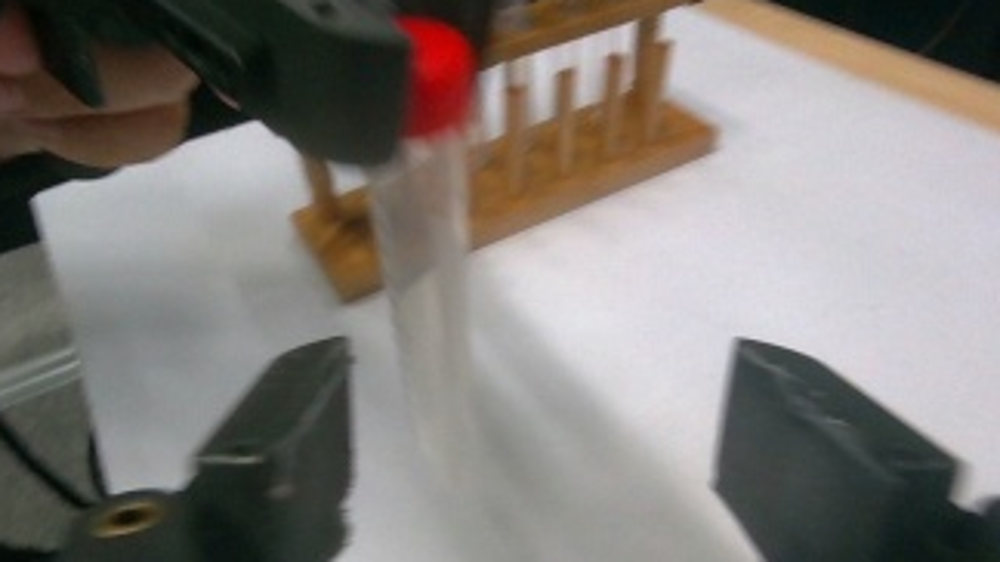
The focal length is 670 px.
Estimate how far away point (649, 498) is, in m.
0.243
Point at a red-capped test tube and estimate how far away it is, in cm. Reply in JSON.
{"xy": [421, 180], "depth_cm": 10.2}
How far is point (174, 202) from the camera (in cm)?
39.8
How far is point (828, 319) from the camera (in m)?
0.297
